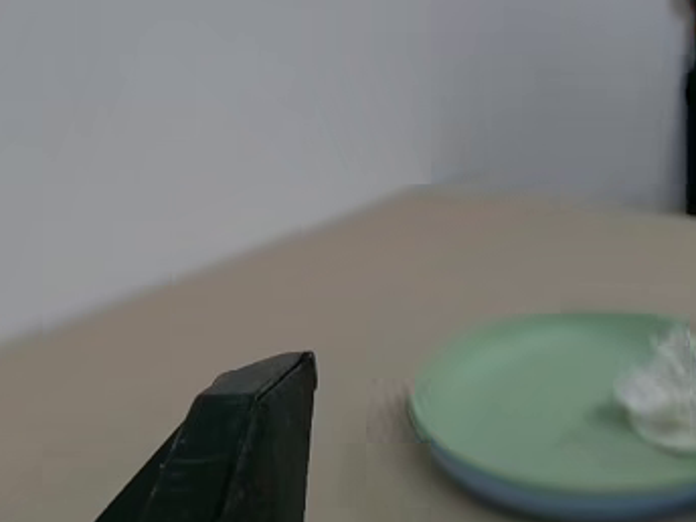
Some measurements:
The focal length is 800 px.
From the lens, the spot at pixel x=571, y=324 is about 54 centimeters away.
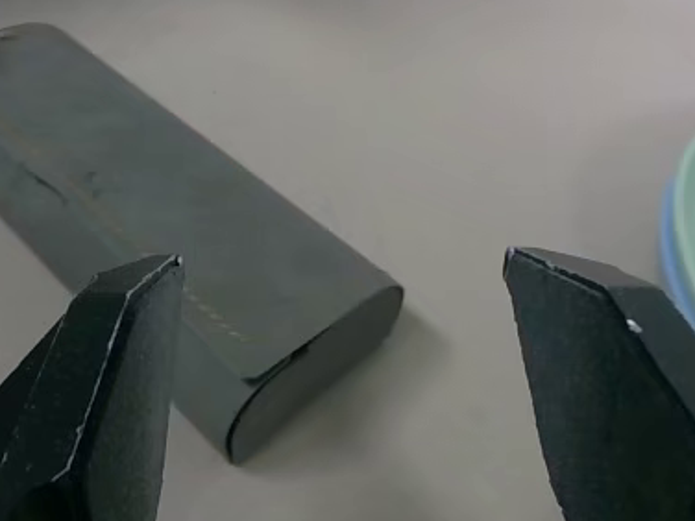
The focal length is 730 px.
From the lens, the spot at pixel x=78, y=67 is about 21 centimeters away.
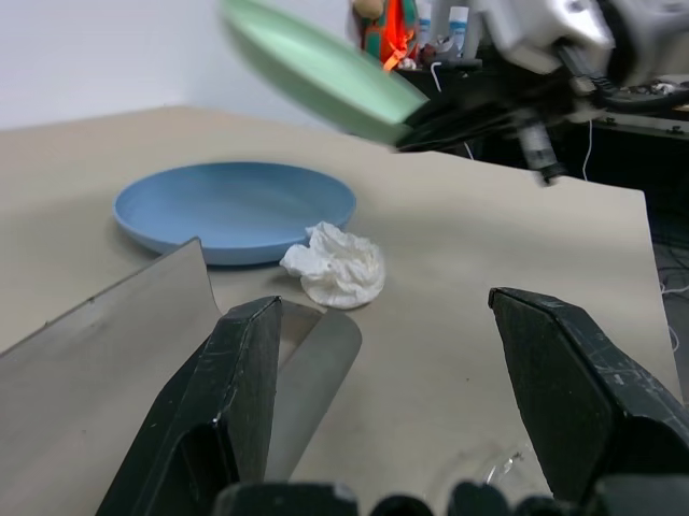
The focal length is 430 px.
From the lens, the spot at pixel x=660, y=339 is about 26 centimeters away.
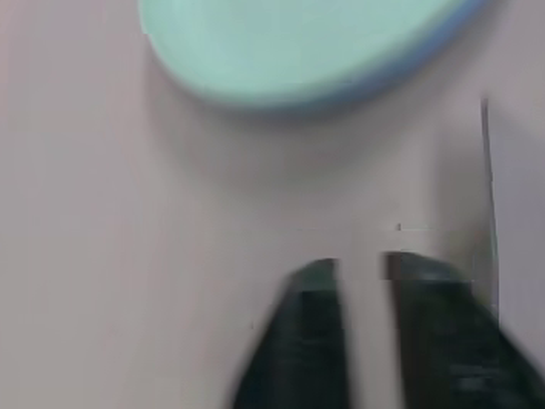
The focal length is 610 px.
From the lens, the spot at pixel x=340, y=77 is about 23 centimeters away.
